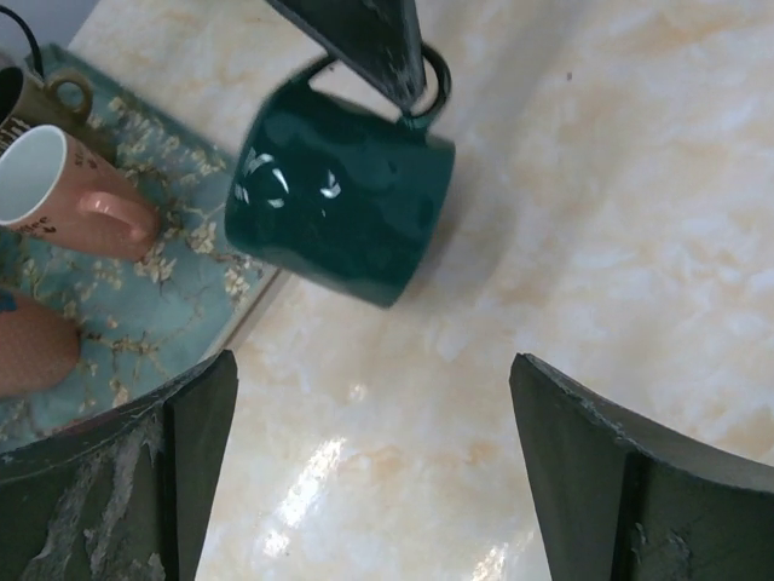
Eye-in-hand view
<question>Would light from a torch held at the dark green mug at (344, 172) have to travel left or right across the picture to reach the brown mug at (16, 103)?</question>
<answer>left</answer>
<question>Suppose the dark green mug at (344, 172) slid a tiny bit right within the picture. Would its on-screen distance from the brown mug at (16, 103) grow?</question>
<answer>yes</answer>
<question>If you ran a tape measure from the lens to each object, which of the dark green mug at (344, 172) or the brown mug at (16, 103) would give the larger reading?</question>
<answer>the brown mug</answer>
